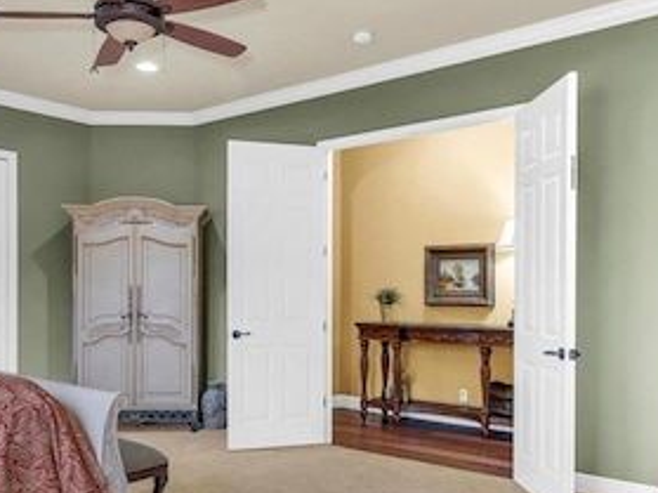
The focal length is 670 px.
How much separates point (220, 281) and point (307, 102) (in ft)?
5.62

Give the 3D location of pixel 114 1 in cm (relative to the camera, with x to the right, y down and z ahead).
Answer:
(-84, -94, 259)

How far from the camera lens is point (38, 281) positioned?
5571mm

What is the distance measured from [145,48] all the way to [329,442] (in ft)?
10.4

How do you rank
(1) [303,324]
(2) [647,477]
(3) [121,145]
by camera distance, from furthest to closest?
(3) [121,145]
(1) [303,324]
(2) [647,477]

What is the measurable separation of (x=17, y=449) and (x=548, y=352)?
8.78 ft

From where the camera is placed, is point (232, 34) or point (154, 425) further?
point (154, 425)

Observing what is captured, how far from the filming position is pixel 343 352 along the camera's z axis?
22.4ft

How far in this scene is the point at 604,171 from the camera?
4045 millimetres

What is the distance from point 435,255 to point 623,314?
2.48 metres

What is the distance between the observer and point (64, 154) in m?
5.86

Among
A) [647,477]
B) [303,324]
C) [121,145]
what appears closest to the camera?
[647,477]

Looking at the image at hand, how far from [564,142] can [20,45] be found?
3.42m

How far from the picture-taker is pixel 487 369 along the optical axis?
543 centimetres

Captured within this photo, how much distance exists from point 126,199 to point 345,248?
2379mm

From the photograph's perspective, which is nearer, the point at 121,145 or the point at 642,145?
the point at 642,145

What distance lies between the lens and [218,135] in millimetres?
6042

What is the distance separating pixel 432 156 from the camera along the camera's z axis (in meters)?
6.45

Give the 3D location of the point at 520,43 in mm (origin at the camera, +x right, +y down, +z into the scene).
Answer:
(1162, -1244, 4405)

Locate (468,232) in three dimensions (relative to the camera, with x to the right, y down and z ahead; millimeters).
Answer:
(1211, -106, 6165)

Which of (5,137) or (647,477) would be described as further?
(5,137)

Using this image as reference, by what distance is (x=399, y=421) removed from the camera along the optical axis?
19.5 feet
